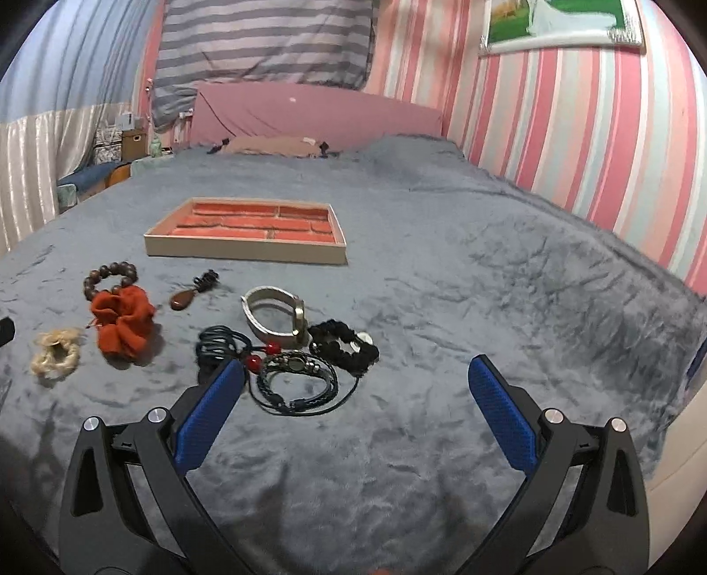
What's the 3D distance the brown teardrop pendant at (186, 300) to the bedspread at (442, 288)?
36.0 cm
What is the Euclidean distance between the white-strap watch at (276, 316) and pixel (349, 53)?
211.4 cm
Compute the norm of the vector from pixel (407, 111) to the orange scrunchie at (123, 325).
225.4 cm
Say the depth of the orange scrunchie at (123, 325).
17.9 cm
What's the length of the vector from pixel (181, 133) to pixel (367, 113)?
153.9 cm
